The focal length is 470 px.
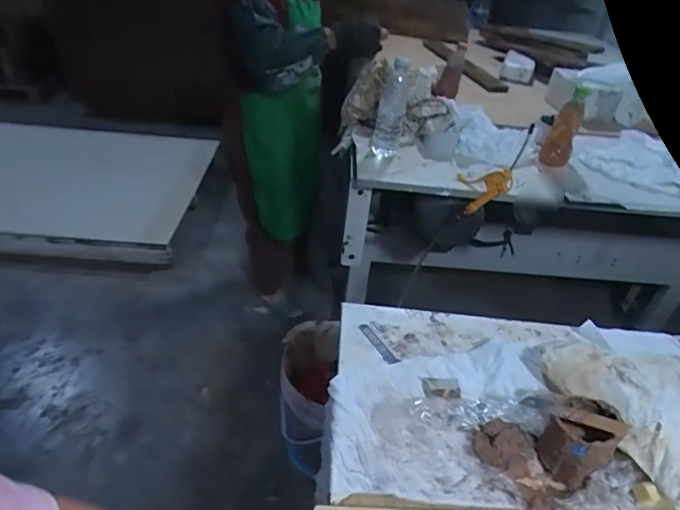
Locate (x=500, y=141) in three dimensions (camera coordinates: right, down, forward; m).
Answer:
(0.392, -0.278, 1.156)

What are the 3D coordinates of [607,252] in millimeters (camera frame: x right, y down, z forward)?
(890, -7, 1572)

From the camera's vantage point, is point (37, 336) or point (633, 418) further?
point (37, 336)

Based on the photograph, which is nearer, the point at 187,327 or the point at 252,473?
the point at 252,473

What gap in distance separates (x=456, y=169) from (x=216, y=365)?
3.524ft

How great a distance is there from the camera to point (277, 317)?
1.813 meters

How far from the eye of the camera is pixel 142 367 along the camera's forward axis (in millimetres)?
1593

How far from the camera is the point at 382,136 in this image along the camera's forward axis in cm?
110.4

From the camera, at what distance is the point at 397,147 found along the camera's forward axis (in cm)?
109.8

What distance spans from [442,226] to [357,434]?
2.303 feet

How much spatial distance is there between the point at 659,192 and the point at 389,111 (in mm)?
620

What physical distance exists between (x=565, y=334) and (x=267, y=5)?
94.0cm

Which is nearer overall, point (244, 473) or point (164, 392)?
point (244, 473)

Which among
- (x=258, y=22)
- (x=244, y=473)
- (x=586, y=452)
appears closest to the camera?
(x=586, y=452)

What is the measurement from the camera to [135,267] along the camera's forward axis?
199.7cm

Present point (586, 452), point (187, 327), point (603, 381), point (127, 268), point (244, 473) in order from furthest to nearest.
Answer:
point (127, 268) > point (187, 327) > point (244, 473) > point (603, 381) > point (586, 452)

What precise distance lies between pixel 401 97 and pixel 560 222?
2.271 ft

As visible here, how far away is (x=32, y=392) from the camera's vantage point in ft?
5.117

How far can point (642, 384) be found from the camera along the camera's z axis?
539 millimetres

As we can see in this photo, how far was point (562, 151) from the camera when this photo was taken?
1093mm

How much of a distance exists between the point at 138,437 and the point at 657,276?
1797 mm

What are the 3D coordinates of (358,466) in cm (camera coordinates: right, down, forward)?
(2.0, 22.4, 50.2)

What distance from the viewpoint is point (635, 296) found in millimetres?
1873
